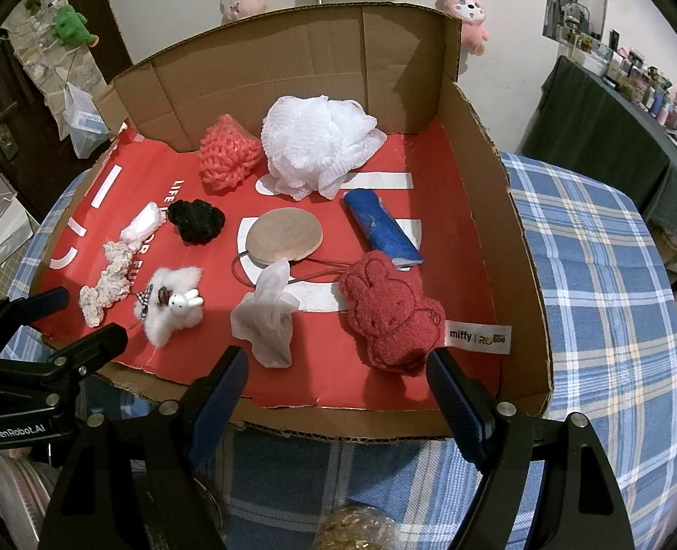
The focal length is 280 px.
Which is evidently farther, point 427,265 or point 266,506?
point 427,265

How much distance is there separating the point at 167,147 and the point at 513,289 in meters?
0.374

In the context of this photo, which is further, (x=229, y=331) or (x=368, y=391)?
(x=229, y=331)

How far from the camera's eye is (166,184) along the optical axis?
261 millimetres

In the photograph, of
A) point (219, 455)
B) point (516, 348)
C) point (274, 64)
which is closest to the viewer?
point (516, 348)

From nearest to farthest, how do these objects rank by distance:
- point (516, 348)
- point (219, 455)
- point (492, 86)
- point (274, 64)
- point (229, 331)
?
point (516, 348)
point (219, 455)
point (229, 331)
point (274, 64)
point (492, 86)

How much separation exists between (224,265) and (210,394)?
13.4cm

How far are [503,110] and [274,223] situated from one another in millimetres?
1212

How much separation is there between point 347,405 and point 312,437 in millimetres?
42

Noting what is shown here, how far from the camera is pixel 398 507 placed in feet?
0.364

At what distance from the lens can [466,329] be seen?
0.122 metres

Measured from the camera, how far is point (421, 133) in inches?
9.87

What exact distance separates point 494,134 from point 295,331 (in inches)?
50.73

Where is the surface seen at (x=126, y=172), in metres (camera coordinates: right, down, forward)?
(-0.244, -0.119, 0.239)

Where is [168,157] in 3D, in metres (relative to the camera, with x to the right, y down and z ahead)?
(-0.208, -0.145, 0.276)

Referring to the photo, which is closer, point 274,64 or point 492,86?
point 274,64

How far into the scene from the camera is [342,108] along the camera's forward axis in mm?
181

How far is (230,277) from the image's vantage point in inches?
7.45

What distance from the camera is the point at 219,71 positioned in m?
0.201

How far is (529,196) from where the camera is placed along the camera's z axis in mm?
212

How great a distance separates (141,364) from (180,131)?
0.263 m

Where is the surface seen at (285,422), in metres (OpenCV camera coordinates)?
(-0.023, 0.066, 0.111)

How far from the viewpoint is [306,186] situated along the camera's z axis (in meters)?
0.212
